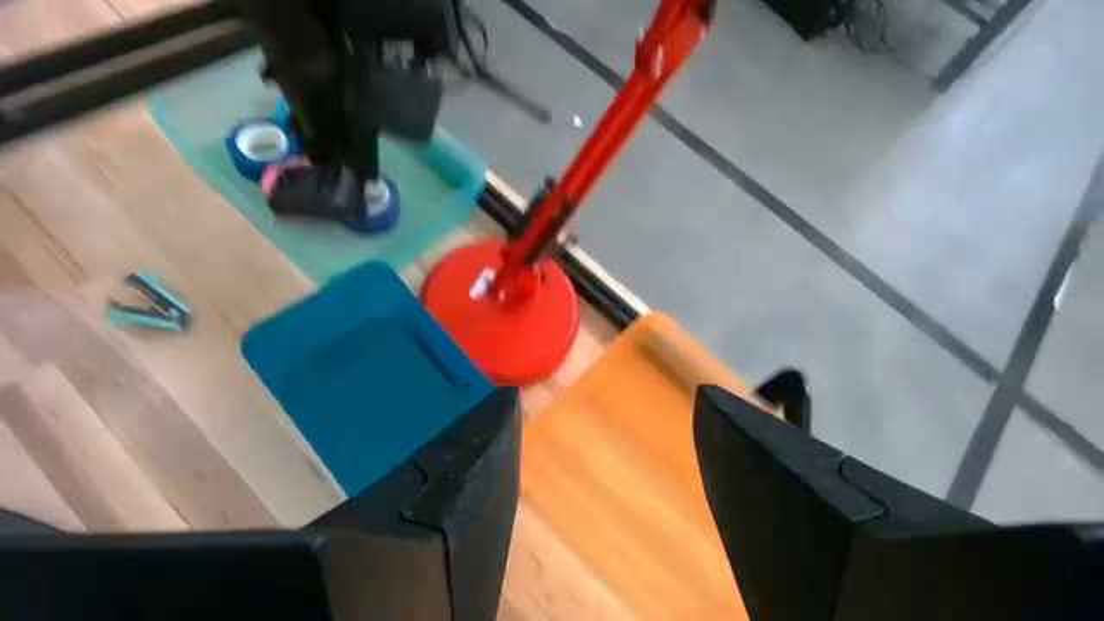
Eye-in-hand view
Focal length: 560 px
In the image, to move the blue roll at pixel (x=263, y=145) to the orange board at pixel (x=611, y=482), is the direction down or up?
Down.
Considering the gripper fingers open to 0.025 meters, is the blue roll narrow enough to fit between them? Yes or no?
No.
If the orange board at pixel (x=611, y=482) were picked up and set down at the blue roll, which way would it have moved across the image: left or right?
Left.
